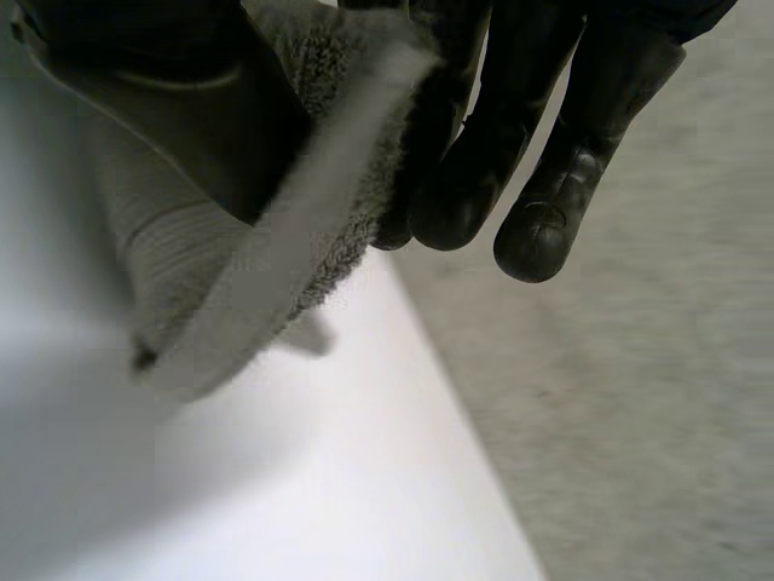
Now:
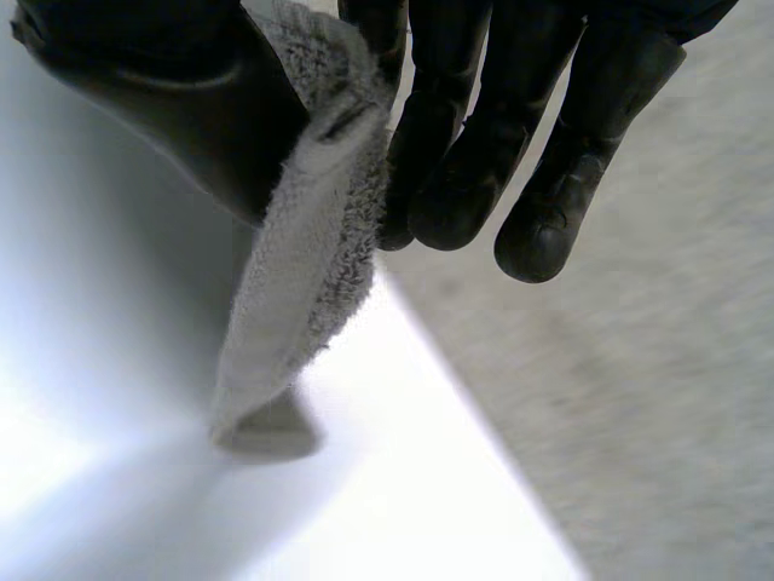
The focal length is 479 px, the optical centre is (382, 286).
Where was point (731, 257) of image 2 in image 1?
[718, 273]
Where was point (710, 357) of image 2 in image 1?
[689, 363]
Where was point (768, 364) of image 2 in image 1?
[739, 375]
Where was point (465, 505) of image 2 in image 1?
[447, 481]
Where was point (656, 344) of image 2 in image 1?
[641, 346]
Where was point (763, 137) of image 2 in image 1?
[758, 170]
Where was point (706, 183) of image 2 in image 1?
[705, 203]
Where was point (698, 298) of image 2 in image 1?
[685, 307]
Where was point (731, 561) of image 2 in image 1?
[682, 560]
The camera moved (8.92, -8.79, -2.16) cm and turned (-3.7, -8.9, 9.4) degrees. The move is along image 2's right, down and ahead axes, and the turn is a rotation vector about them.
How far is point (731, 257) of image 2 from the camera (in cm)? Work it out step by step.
Match in image 1: (718, 273)
Lens distortion: small
Without the rotation = (718, 273) rotated by (3.7, 8.9, -9.4) degrees = (836, 169)
Shift in x = 836 - 731 = 105 px
Pixels from centre = 836 - 382 = 454 px
Depth = (focal length * move right - pixels from centre * move ahead) / shift = (479 * 8.92 - 454 * (-2.16)) / 105 = (4272.68 - (-980.64)) / 105 = 5253.32 / 105 = 50.0 cm
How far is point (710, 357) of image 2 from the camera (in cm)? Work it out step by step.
Match in image 1: (689, 363)
Lens distortion: small
Without the rotation = (689, 363) rotated by (3.7, 8.9, -9.4) degrees = (812, 276)
Shift in x = 812 - 710 = 102 px
Pixels from centre = 812 - 382 = 430 px
Depth = (focal length * move right - pixels from centre * move ahead) / shift = (479 * 8.92 - 430 * (-2.16)) / 102 = (4272.68 - (-928.8)) / 102 = 5201.48 / 102 = 51.0 cm
